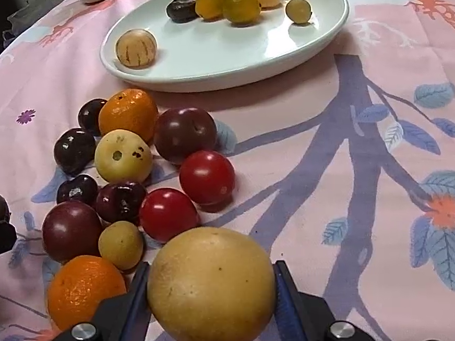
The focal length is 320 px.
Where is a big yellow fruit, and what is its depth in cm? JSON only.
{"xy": [211, 287], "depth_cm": 9.8}
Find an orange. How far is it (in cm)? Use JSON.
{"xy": [86, 280], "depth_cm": 14.4}
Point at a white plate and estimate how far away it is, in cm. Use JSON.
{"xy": [199, 56], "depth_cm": 29.2}
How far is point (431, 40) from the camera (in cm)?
23.6
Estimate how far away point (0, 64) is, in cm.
47.2
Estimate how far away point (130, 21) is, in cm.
34.2
